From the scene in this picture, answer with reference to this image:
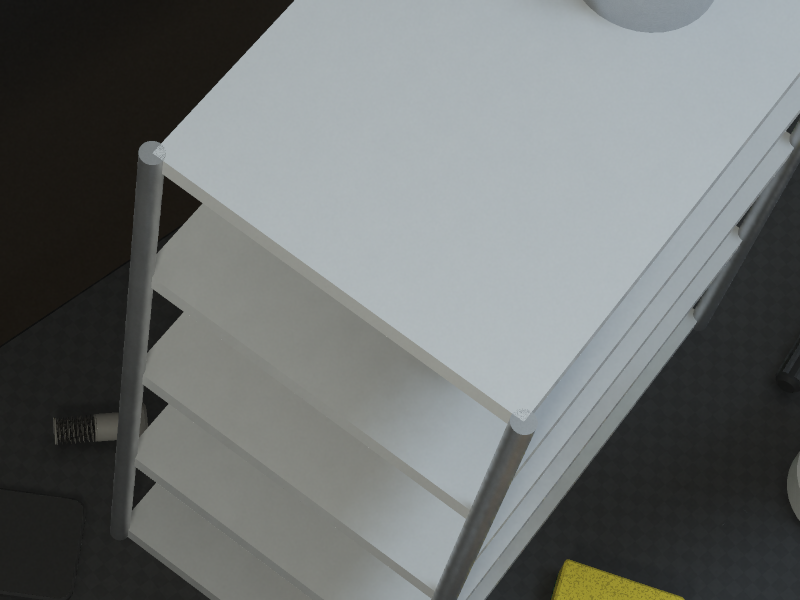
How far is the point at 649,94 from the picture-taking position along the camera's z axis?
132.3 cm

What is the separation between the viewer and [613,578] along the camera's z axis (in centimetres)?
176.1

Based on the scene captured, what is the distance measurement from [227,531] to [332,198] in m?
0.410

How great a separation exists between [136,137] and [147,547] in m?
0.368

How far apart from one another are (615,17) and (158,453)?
1.550 feet

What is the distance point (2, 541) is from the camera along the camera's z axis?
173.9 cm

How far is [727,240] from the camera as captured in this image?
1754mm

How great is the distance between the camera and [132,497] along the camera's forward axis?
1696 mm

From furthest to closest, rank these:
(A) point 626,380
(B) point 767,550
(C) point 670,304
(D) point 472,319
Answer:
(B) point 767,550 > (A) point 626,380 > (C) point 670,304 > (D) point 472,319

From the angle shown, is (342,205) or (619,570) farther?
(619,570)

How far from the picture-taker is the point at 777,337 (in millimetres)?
1894

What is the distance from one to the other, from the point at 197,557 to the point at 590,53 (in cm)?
57.1

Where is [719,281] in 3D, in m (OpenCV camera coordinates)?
(0.229, -0.013, 1.814)

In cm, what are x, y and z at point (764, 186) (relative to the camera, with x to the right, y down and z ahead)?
(23.4, -7.3, 162.3)

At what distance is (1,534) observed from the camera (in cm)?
174.1

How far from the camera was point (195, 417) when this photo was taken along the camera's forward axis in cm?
150.7

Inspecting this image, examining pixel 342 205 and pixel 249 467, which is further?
pixel 249 467

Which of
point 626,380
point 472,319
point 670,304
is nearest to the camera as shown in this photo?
point 472,319

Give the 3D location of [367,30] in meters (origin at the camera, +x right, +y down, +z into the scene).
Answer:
(-0.017, -0.140, 1.317)

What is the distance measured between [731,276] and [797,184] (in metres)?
0.180

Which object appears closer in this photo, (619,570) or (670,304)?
(670,304)

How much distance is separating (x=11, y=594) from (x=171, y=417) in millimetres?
189

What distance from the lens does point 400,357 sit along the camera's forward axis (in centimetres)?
138.7
